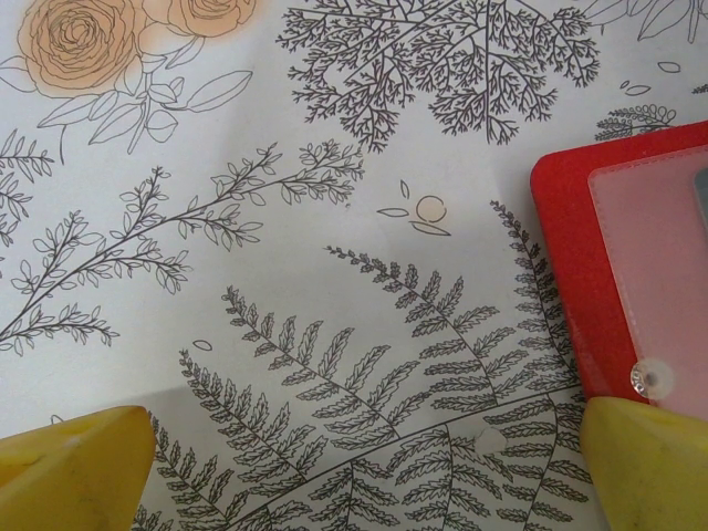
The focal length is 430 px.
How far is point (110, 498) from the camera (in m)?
0.080
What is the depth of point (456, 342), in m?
0.105
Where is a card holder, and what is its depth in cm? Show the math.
Pixel: (649, 201)
Edges: (648, 158), (648, 397)
Size in pixels = 397 − 158 = 239 px
Actual size ≈ 5.4 cm
Depth = focal length × actual size ÷ size in pixels = 430 × 5.4 ÷ 239 = 9.7 cm
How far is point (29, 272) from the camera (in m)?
0.118
